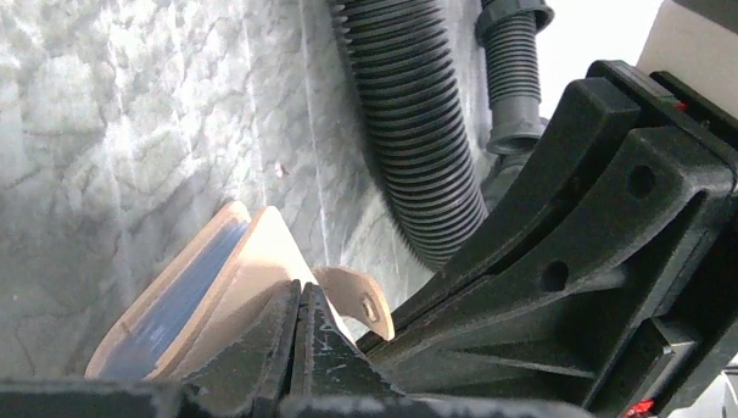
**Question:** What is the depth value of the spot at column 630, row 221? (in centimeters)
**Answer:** Roughly 13.0 centimeters.

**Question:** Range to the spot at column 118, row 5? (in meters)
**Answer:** Roughly 0.133 meters.

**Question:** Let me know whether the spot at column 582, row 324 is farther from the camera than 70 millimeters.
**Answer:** Yes.

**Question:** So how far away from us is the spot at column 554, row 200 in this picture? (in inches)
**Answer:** Roughly 6.0 inches.

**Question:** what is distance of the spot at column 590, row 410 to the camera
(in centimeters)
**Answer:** Roughly 17.3 centimeters.

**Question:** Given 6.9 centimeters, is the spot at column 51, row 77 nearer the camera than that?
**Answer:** No.

